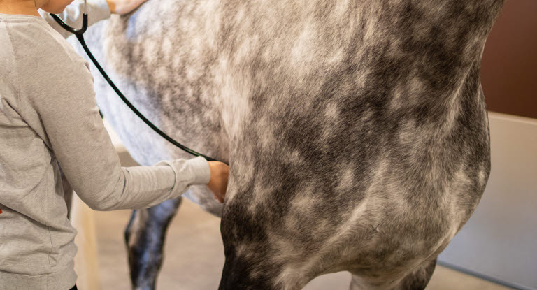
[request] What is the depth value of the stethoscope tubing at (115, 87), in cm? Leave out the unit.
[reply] 145.0
